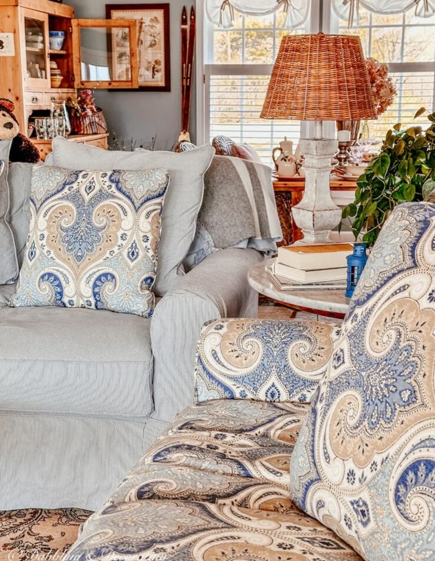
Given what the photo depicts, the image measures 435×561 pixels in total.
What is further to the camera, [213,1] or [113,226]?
[213,1]

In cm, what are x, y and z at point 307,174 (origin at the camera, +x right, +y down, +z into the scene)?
(29, -34, 232)

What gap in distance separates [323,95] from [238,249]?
25.6 inches

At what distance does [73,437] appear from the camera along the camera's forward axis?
1998 mm

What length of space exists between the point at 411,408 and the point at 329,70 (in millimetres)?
1442

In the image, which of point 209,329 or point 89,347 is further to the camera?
point 89,347

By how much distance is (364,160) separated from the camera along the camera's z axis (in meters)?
4.40

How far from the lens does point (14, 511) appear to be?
204 cm

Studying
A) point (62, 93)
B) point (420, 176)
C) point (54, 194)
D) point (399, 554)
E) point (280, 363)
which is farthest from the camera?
point (62, 93)

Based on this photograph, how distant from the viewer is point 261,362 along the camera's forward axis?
1516 mm

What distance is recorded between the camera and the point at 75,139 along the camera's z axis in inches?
198

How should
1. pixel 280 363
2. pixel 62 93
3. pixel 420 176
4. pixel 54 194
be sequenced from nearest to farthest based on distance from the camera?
1. pixel 280 363
2. pixel 420 176
3. pixel 54 194
4. pixel 62 93

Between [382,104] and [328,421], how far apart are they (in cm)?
376

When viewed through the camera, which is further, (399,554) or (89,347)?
(89,347)

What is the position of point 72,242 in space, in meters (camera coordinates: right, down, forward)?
(-0.45, -0.12, 2.21)

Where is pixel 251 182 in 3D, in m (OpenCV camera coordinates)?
(0.12, -0.36, 2.60)

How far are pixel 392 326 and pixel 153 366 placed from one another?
106 centimetres

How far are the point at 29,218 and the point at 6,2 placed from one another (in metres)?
2.62

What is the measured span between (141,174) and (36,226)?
0.38 m

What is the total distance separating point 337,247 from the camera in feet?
6.76

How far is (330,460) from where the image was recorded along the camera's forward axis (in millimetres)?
1009

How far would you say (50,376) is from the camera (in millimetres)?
1934

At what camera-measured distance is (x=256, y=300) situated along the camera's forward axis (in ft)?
8.29
